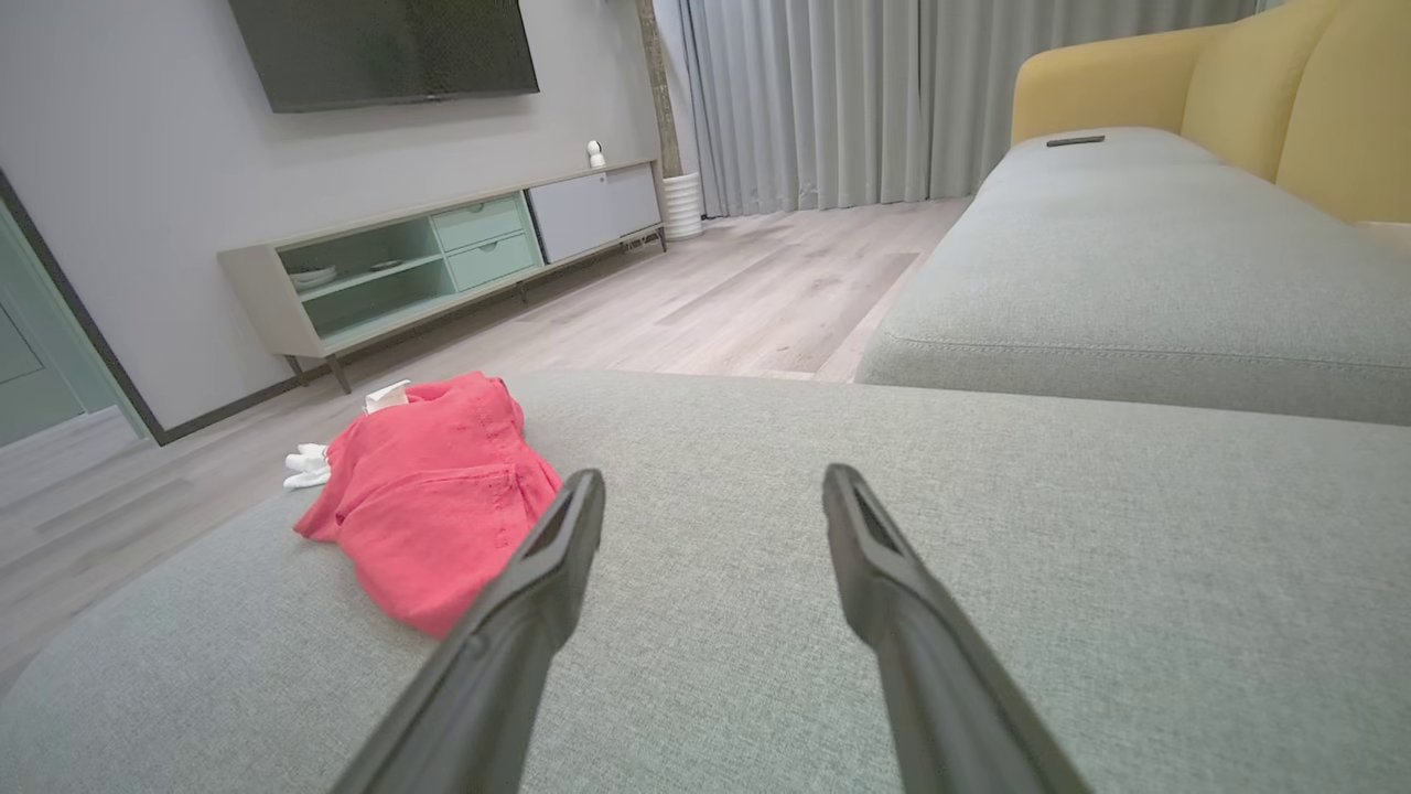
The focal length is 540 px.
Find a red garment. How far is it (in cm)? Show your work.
Pixel: (438, 492)
Edge pixels: (357, 574), (510, 398)
Size in pixels = sqrt((510 - 357)^2 + (574 - 398)^2) = 233 px
Physical size ≈ 13.3 cm
Depth = focal length * physical size / size in pixels = 540 * 13.3 / 233 = 30.8 cm
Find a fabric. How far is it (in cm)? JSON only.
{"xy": [1251, 62], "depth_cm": 121.5}
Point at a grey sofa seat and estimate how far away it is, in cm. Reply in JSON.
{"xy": [1163, 544], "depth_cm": 21.5}
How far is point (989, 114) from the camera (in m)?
2.962
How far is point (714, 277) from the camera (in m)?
2.387
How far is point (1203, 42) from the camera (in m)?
1.823
